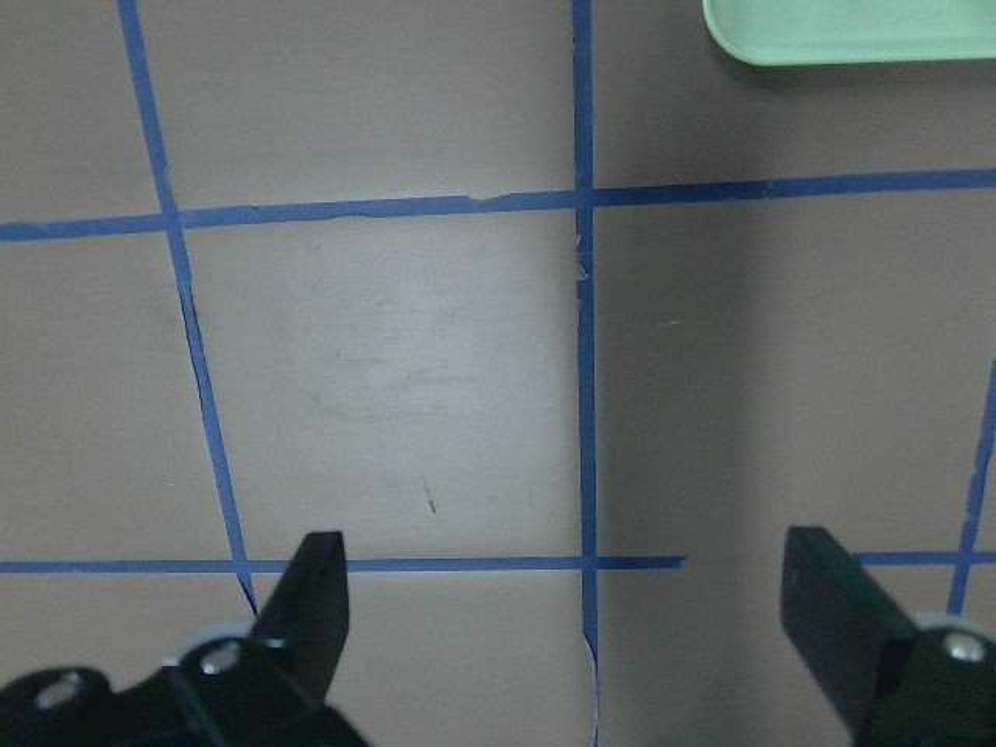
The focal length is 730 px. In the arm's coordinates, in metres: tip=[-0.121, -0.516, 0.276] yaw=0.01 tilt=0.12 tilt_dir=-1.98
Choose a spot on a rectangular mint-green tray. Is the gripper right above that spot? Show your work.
Rectangular mint-green tray: pixel (766, 31)
Going straight down, the gripper lands at: (563, 289)
Offset right in the image ≈ 0.103 m
Offset up in the image ≈ 0.133 m
Image right, in the arm's axes = (cos(yaw), sin(yaw)) = (cos(0.01), sin(0.01)) = (1.000, 0.010)
Image up, in the arm's axes = (-sin(yaw), cos(yaw)) = (-0.010, 1.000)
Move = offset right · image right + offset up · image up = 0.103 · (1.000, 0.010) + 0.133 · (-0.010, 1.000) = (0.102, 0.134) m
Target = tip + move = (-0.121, -0.516) + (0.102, 0.134) = (-0.019, -0.382) m
Distance to move = √(0.102² + 0.134²) = 0.168 m
Lined up (within 0.02 m)? 0.168 ≥ 0.02, so no
